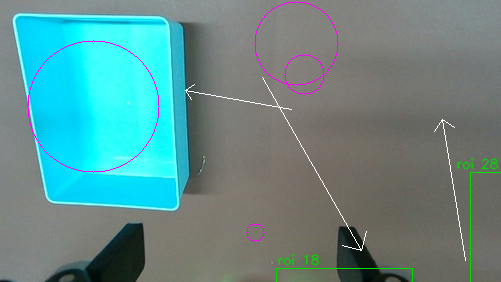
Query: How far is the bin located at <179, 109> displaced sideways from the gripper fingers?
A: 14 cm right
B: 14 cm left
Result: B
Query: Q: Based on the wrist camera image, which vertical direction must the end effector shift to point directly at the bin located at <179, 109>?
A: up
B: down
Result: A
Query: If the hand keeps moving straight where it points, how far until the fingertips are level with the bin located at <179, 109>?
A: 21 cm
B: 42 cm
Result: B
